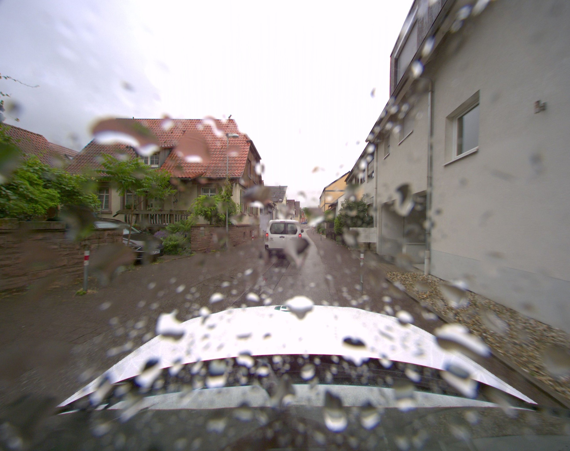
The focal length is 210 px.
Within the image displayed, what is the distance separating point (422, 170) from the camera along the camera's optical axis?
22.9 feet

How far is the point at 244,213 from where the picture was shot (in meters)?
15.5

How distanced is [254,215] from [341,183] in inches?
1245

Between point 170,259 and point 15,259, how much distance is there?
4265 millimetres

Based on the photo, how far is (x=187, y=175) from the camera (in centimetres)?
1173

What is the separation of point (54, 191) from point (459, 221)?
1241 centimetres

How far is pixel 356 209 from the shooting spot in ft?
41.5

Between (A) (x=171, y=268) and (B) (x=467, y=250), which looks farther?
(A) (x=171, y=268)

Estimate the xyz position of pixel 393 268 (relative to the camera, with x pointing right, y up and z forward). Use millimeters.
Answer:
(3675, -1533, 7527)

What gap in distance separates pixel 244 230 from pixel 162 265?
8266mm

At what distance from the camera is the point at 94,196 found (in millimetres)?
8919

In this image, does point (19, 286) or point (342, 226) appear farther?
point (342, 226)

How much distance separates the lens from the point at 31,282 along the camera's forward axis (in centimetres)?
456

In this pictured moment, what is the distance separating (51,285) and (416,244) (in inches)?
426

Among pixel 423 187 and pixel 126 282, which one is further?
pixel 423 187

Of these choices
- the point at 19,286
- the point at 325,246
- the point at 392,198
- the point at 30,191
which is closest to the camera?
the point at 19,286

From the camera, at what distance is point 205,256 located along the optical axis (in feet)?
31.8

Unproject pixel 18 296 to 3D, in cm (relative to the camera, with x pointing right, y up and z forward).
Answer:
(-545, -144, 429)

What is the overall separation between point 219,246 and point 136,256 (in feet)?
14.6

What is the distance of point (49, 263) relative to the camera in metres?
4.85

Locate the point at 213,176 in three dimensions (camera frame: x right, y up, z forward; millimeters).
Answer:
(-4693, 2945, 13247)

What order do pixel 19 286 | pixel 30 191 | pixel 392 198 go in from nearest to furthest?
pixel 19 286 < pixel 30 191 < pixel 392 198

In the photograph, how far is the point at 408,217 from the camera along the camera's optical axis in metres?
11.9
